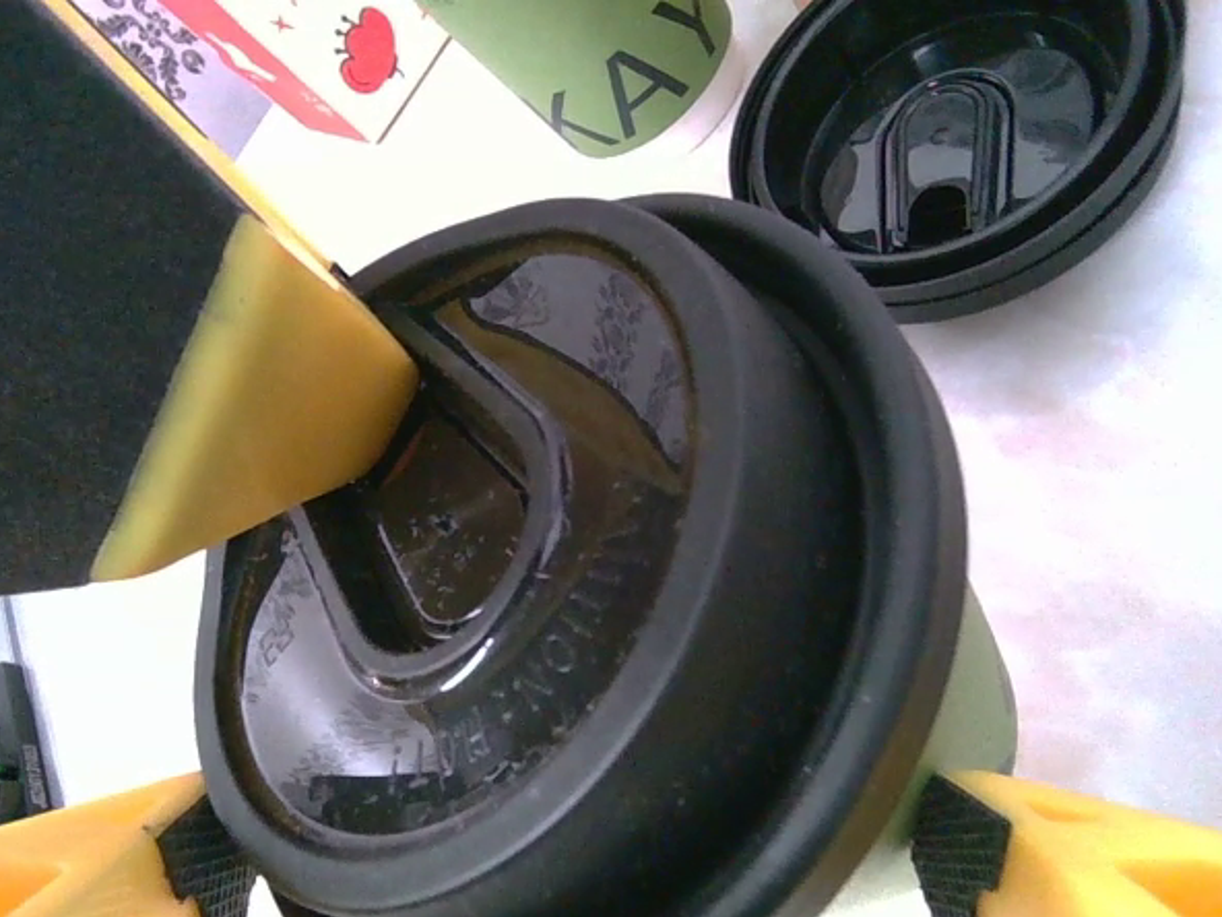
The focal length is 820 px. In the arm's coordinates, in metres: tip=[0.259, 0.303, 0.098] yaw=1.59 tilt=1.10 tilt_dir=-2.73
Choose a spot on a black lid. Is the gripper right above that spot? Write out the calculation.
Black lid: at (960, 145)
Spot straight below the gripper: (592, 811)
Error right in the picture ≈ 0.057 m
Error up in the picture ≈ 0.142 m
Picture right, in the arm's axes = (cos(yaw), sin(yaw)) = (cos(1.59), sin(1.59)) = (-0.019, 1.000)
Picture up, in the arm's axes = (-sin(yaw), cos(yaw)) = (-1.000, -0.019)
Move = error right · picture right + error up · picture up = 0.057 · (-0.019, 1.000) + 0.142 · (-1.000, -0.019) = (-0.143, 0.054) m
Target = tip + move = (0.259, 0.303) + (-0.143, 0.054) = (0.116, 0.357) m
Length of the move = √((-0.143)² + 0.054²) = 0.153 m
Lined up (within 0.02 m)? 0.153 ≥ 0.02, so no
